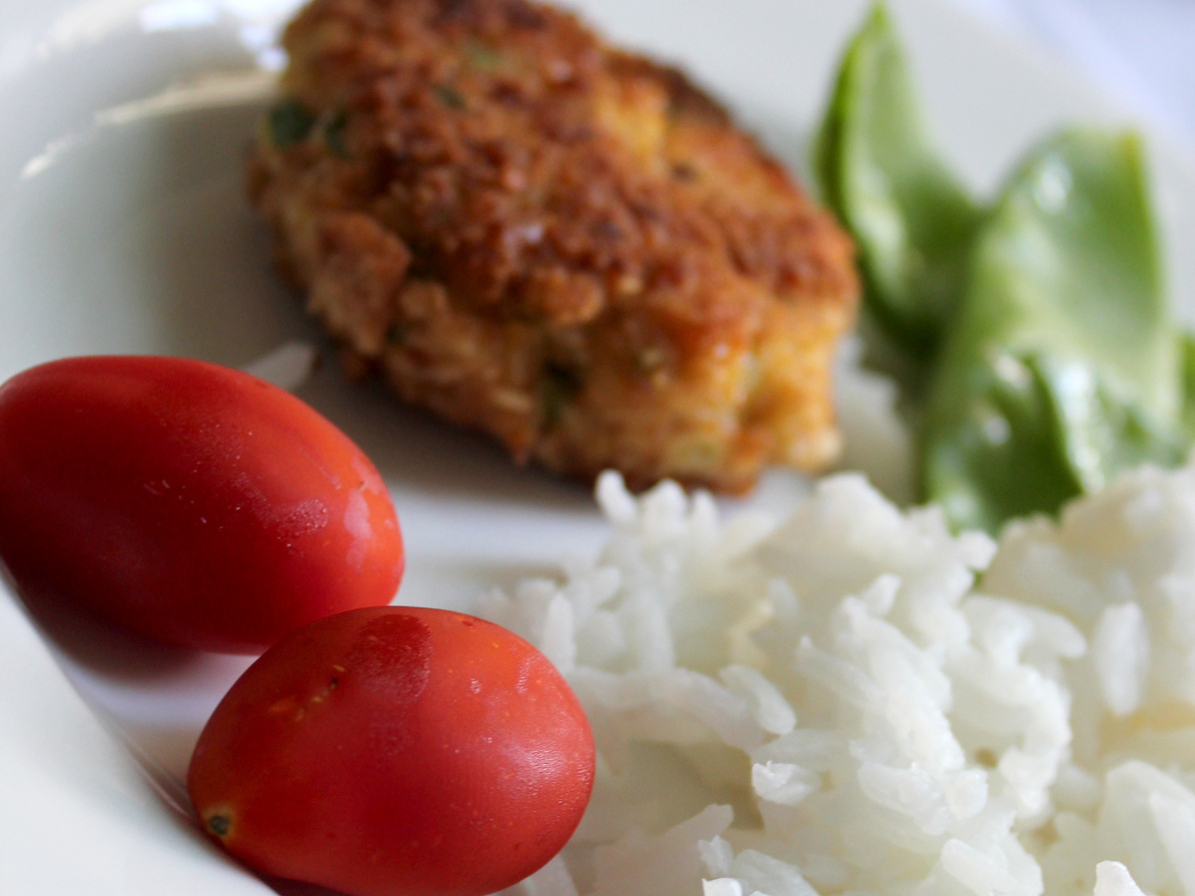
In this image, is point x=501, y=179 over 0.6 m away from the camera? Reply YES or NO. NO.
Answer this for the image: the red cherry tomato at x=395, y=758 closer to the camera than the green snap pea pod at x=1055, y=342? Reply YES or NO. YES.
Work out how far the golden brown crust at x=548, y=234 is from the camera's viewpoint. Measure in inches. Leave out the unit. 11.5
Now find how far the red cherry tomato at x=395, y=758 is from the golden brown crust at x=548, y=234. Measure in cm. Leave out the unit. 7.6
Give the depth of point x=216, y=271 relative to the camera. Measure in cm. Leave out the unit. 29.7
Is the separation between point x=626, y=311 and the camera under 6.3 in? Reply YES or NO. NO.
